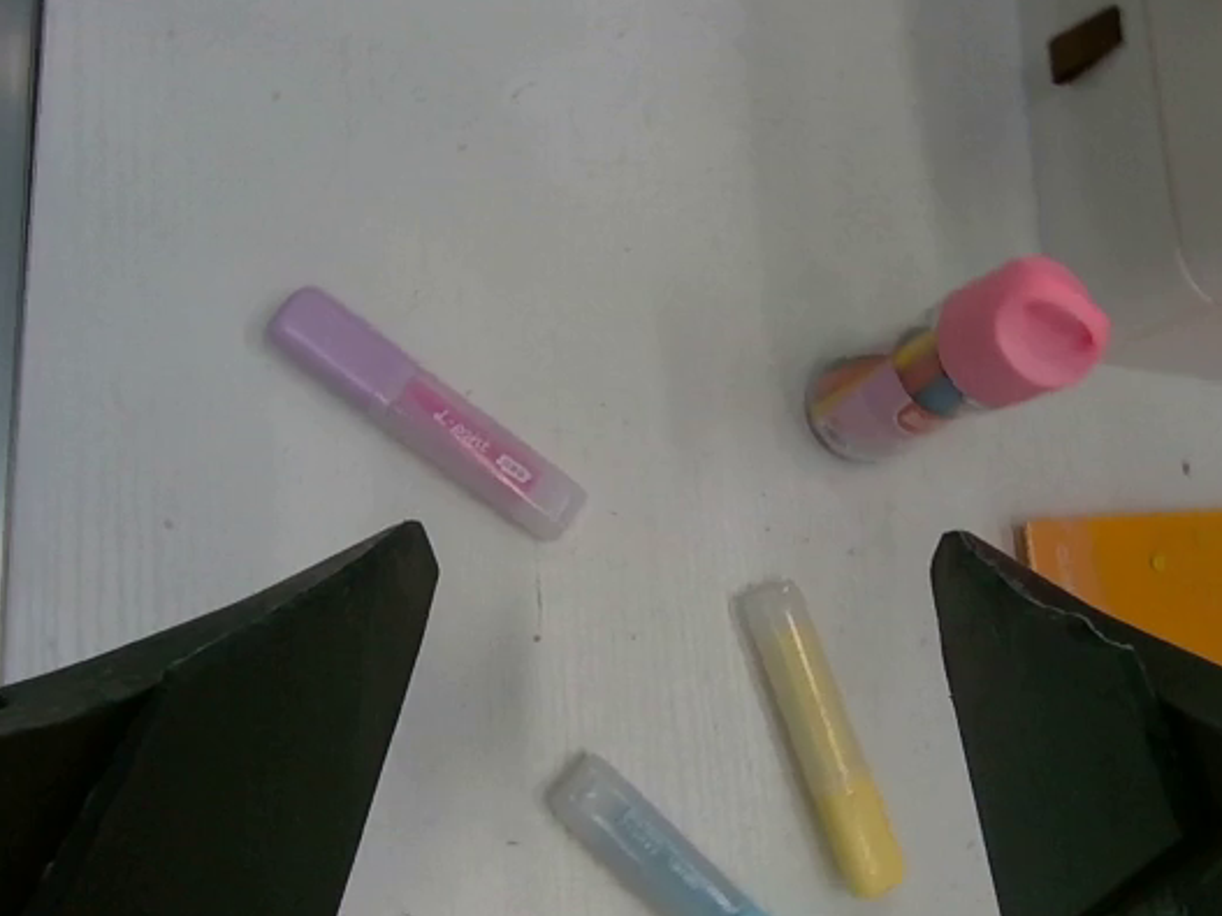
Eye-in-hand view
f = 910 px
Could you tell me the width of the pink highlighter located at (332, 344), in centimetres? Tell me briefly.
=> roughly 2.5cm
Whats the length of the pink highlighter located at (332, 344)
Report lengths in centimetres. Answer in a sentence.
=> I make the pink highlighter located at (332, 344) about 11.5cm.
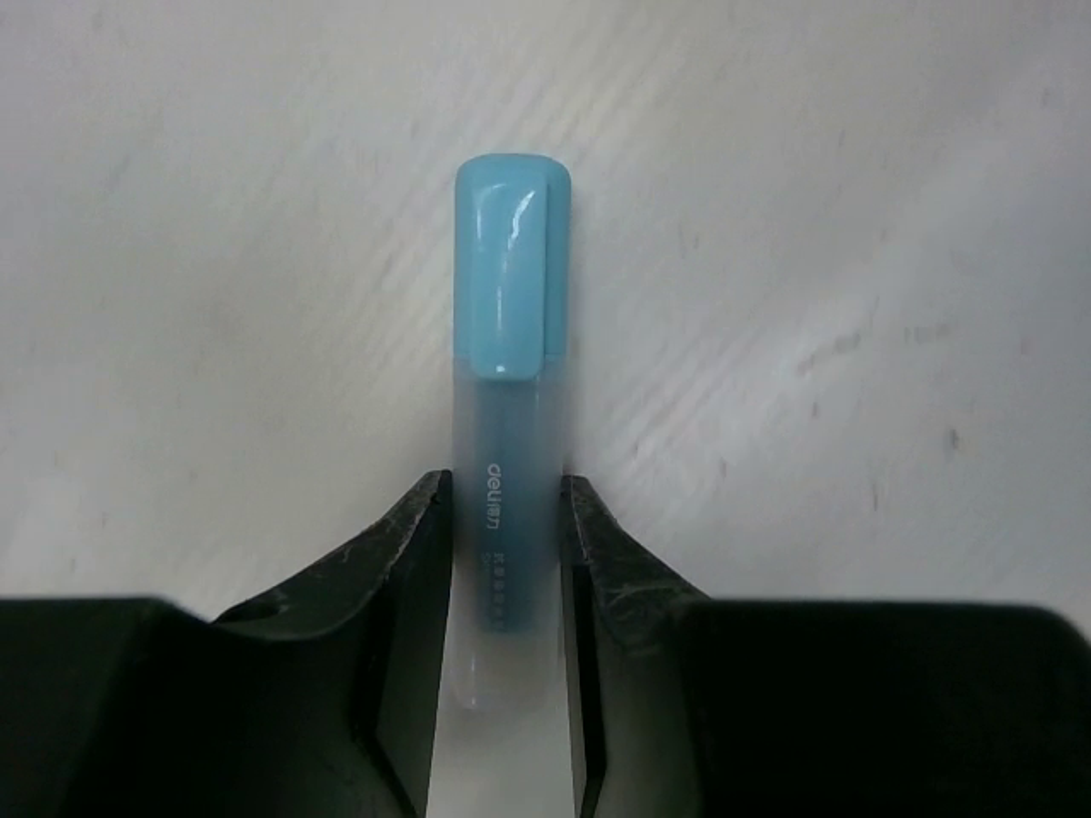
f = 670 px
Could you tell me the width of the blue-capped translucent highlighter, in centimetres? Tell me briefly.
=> roughly 2.2cm
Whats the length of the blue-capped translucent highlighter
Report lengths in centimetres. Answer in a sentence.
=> I make the blue-capped translucent highlighter about 11.3cm.
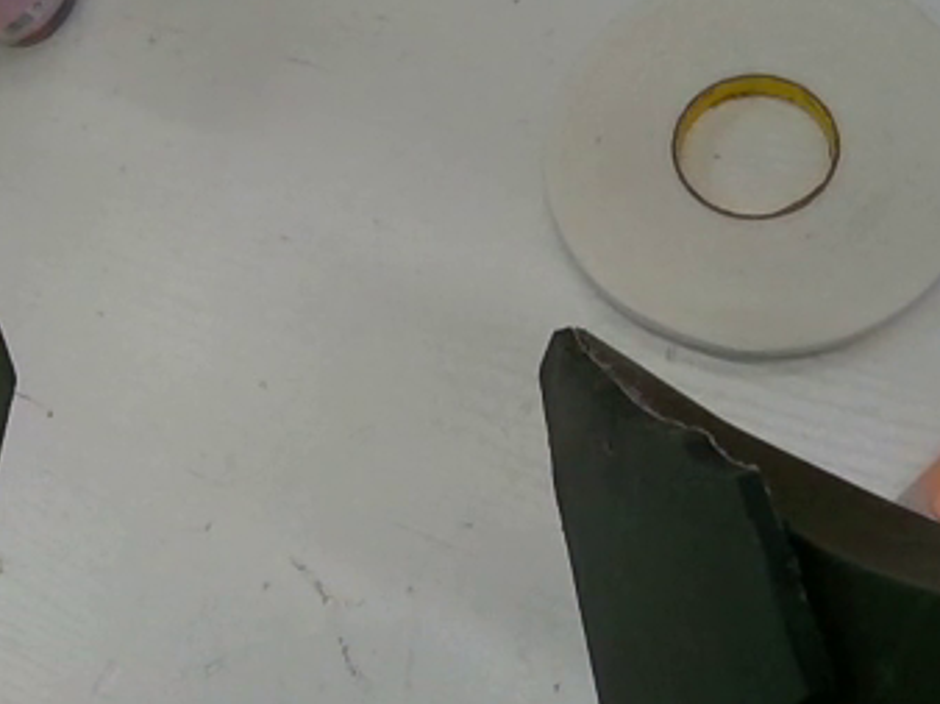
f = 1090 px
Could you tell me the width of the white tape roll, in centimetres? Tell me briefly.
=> roughly 11.0cm
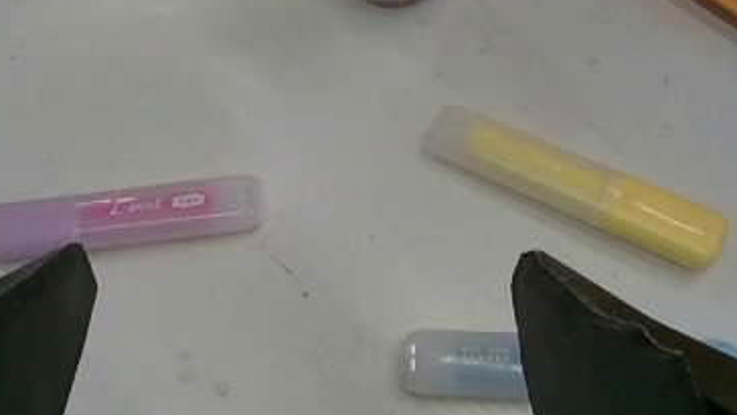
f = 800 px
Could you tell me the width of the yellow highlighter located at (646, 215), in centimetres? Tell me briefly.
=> roughly 2.1cm
